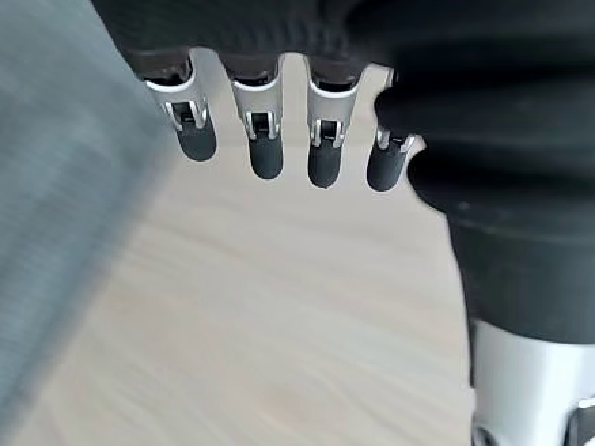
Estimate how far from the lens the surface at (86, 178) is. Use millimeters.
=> 617 mm.
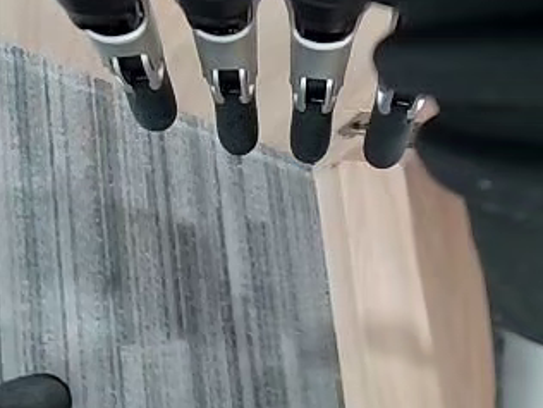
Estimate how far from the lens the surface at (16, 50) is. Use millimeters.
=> 615 mm.
